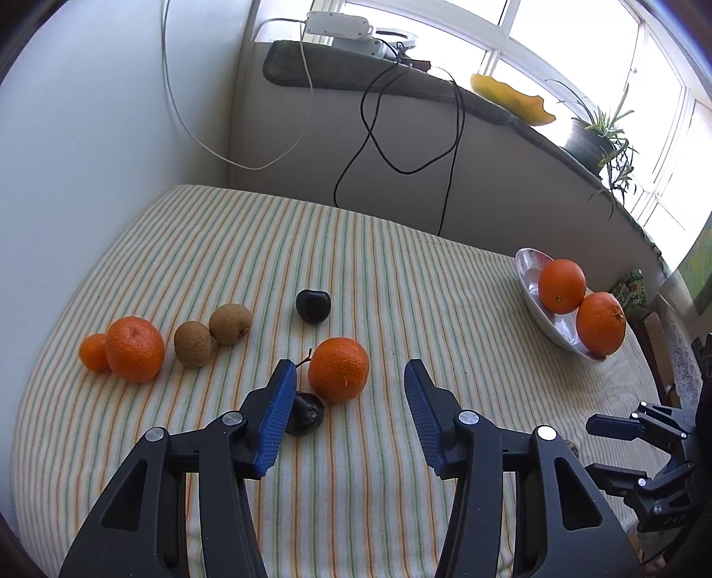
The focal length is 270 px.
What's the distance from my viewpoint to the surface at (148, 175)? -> 0.21 m from the camera.
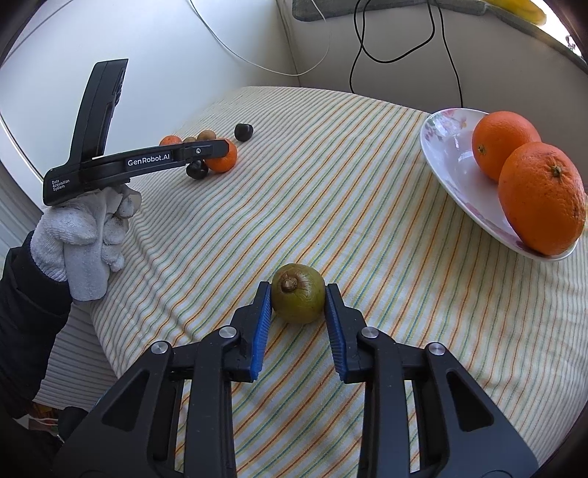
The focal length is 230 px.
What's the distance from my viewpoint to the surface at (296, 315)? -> 0.11 m from the camera.
